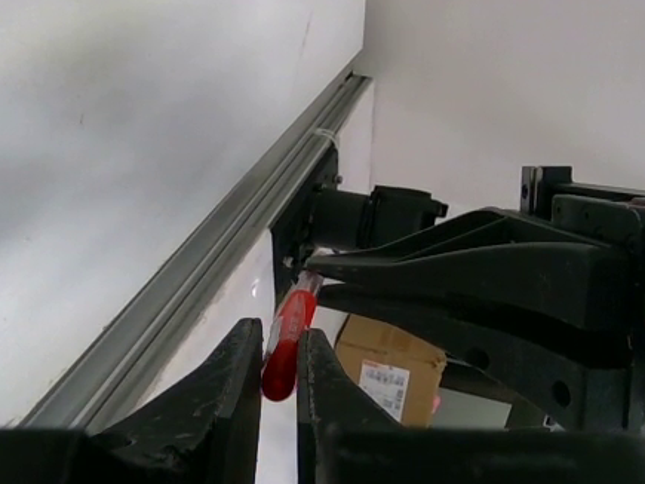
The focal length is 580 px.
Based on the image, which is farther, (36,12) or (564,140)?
(564,140)

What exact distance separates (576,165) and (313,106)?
0.389 metres

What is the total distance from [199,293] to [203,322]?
0.075 ft

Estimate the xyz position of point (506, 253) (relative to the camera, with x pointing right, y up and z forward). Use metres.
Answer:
(0.055, -0.003, 0.175)

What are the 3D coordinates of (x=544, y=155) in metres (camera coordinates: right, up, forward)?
(0.302, 0.117, 0.805)

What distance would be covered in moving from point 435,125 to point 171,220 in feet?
1.827

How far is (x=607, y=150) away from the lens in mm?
775

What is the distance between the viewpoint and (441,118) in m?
0.825

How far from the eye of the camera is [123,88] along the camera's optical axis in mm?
289

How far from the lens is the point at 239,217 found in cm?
47.6

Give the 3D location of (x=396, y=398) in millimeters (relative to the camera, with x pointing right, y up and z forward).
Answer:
(117, -248, 914)

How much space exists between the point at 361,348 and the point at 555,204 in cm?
73.9

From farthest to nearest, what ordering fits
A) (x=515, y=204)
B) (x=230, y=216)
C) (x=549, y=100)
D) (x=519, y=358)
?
(x=515, y=204), (x=549, y=100), (x=230, y=216), (x=519, y=358)

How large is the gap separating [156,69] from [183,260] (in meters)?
0.129

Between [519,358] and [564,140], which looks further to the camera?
[564,140]

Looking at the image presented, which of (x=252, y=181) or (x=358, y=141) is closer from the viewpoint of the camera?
(x=252, y=181)

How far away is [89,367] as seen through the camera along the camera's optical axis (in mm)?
325

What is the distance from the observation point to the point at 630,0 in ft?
2.237

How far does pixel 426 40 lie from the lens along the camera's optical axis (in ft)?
2.553

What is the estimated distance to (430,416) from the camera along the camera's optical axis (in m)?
0.909

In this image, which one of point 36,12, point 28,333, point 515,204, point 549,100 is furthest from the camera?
point 515,204

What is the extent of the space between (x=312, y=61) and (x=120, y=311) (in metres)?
0.342

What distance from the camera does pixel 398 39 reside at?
78.8 centimetres
